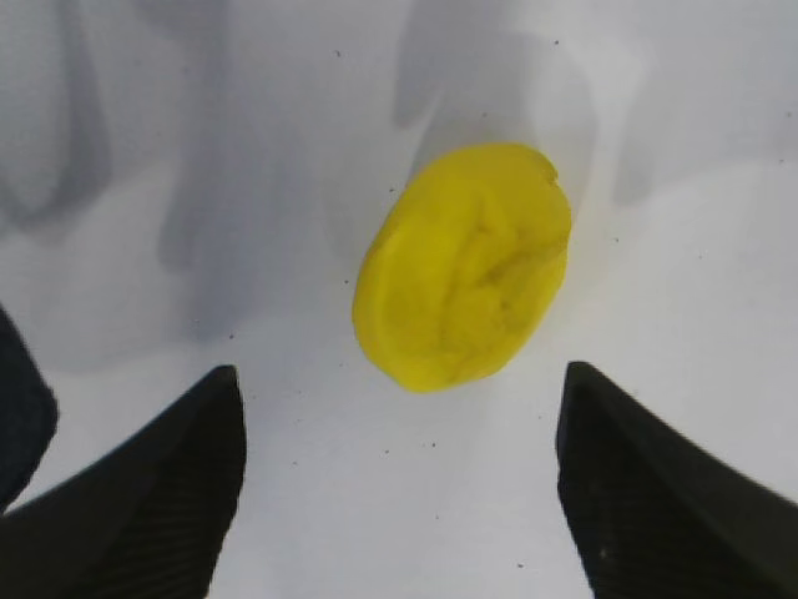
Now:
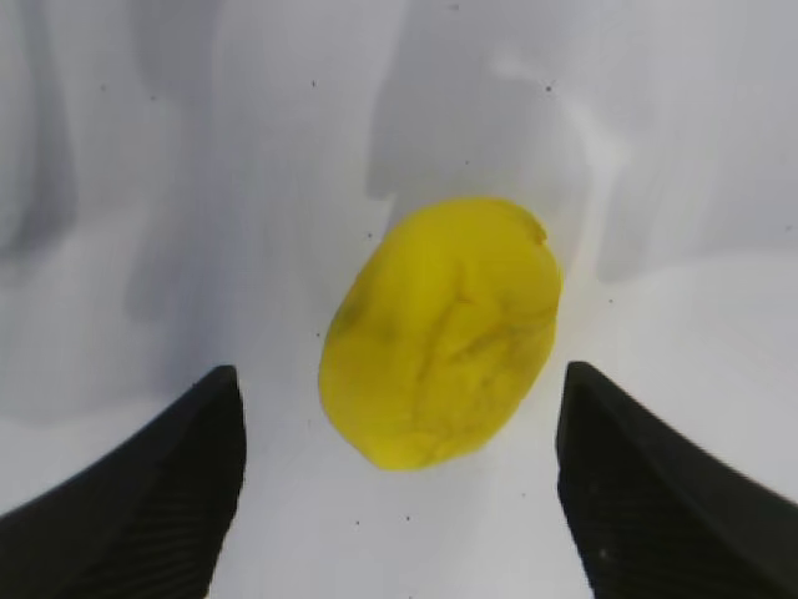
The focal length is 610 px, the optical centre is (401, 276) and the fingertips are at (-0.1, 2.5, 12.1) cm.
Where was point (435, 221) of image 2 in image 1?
[458, 162]
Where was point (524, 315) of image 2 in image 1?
[538, 243]
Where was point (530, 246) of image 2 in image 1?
[542, 183]
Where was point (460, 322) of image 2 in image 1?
[481, 250]
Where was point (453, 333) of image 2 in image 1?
[474, 260]
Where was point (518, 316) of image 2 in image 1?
[533, 244]
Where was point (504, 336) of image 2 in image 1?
[521, 262]
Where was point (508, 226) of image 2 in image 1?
[523, 164]
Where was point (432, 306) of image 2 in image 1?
[454, 237]
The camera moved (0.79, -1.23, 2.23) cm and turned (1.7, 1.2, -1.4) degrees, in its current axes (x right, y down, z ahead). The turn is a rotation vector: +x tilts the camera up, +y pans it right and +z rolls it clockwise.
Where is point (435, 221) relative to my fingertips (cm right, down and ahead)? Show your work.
Match in image 1: (458, 162)
Lens distortion: small
Corrected for the turn = (458, 162) rotated by (-1.7, -1.2, 1.4) degrees = (447, 182)
Shift in y = 182 - 221 = -39 px
Pixels from centre = 182 - 276 = -94 px
Depth = (focal length * move down - pixels from centre * move ahead) / shift = (610 * (-1.23) - (-94) * 2.23) / (-39) = (-750.3 - (-209.62)) / (-39) = -540.68 / (-39) = 13.9 cm
Right of the camera = (x - centre x) * depth / focal length = (435 - 401) * 13.9 / 610 = 0.8 cm
Down from the camera = (y - centre y) * depth / focal length = (221 - 276) * 13.9 / 610 = -1.3 cm
From the fingertips = (right, down, depth) - fingertips = (0.8, -1.3, 13.9) - (-0.1, 2.5, 12.1) = (0.9, -3.8, 1.8) cm
Between the fingers? no
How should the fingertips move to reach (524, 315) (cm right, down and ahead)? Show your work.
Match in image 1: (538, 243)
Lens distortion: small
Corrected for the turn = (538, 243) rotated by (-1.7, -1.2, 1.4) degrees = (525, 264)
Shift in y = 264 - 315 = -51 px
Pixels from centre = 264 - 276 = -12 px
Depth = (focal length * move down - pixels from centre * move ahead) / shift = (610 * (-1.23) - (-12) * 2.23) / (-51) = (-750.3 - (-26.76)) / (-51) = -723.54 / (-51) = 14.2 cm
Right of the camera = (x - centre x) * depth / focal length = (524 - 401) * 14.2 / 610 = 2.9 cm
Down from the camera = (y - centre y) * depth / focal length = (315 - 276) * 14.2 / 610 = 0.9 cm
From the fingertips = (right, down, depth) - fingertips = (2.9, 0.9, 14.2) - (-0.1, 2.5, 12.1) = (3.0, -1.6, 2.1) cm
Between the fingers? no
